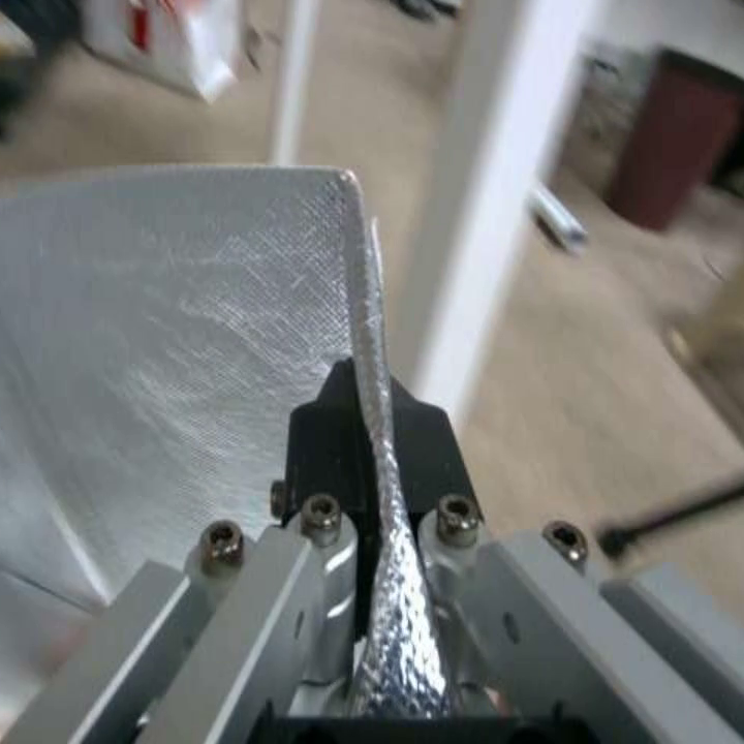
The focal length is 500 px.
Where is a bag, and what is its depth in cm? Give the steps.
Position in the image: (182, 42)
Edge pixels: (91, 50), (239, 50)
Apparent size = 239 − 91 = 148 px
Physical size ≈ 33.6 cm
Depth = focal length × physical size / apparent size = 500 × 33.6 / 148 = 113.5 cm
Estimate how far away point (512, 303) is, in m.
0.820
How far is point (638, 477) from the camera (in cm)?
59.2
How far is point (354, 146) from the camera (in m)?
1.157
